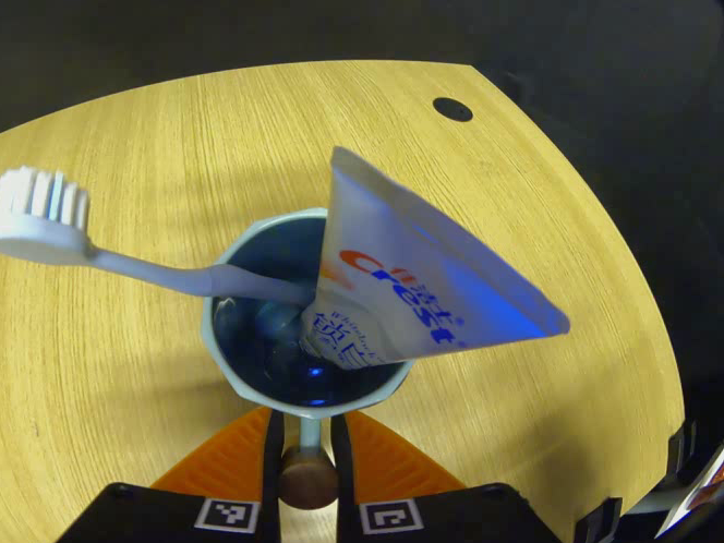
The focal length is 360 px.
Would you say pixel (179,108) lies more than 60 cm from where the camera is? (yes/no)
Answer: no
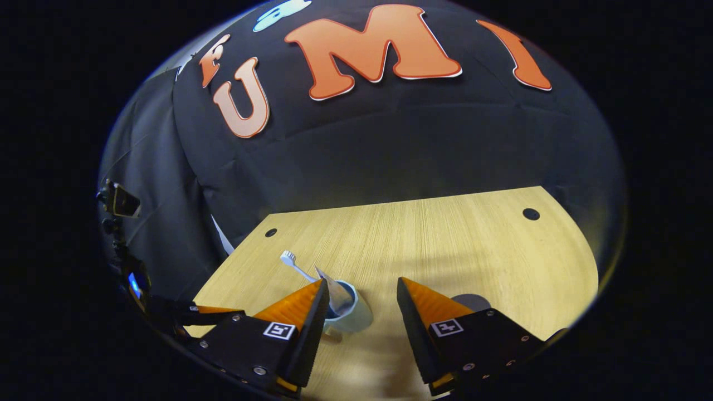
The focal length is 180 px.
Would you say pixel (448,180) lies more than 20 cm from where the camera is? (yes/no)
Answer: yes
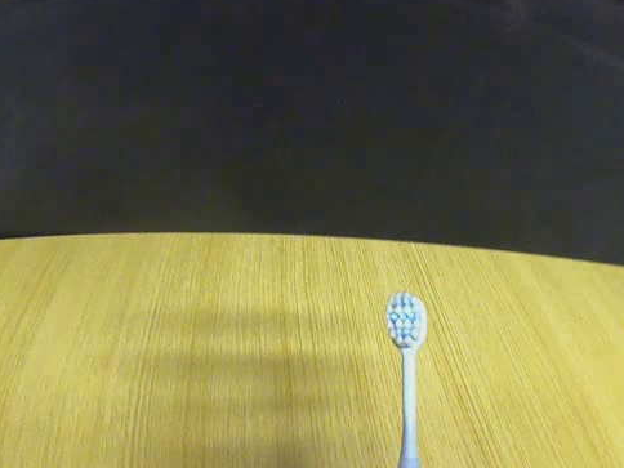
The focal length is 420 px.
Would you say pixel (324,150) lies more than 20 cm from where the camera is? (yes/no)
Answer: yes
